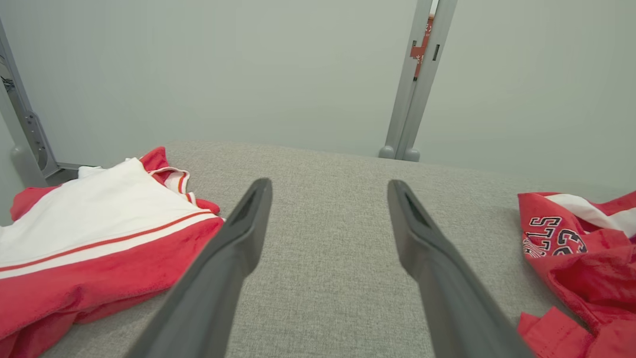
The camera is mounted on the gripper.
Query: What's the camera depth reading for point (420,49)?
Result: Approximately 63.2 centimeters
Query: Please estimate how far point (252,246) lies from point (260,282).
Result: Approximately 15.3 centimeters
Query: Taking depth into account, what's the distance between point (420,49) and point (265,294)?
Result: Approximately 62.2 centimeters
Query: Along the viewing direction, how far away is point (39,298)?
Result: Approximately 15.3 centimeters
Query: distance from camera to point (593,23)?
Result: Approximately 57.5 centimeters
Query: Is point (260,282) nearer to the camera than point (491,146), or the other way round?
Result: Point (260,282)
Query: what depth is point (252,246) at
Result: Approximately 8.3 centimeters
